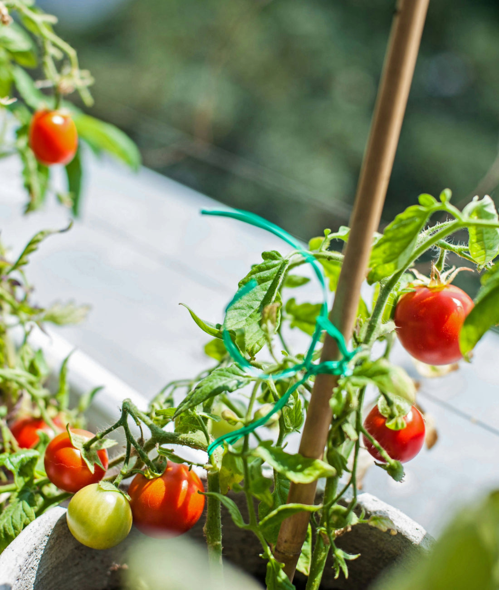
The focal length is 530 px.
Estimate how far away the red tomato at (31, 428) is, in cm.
43.4
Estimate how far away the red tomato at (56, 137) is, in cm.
61.2
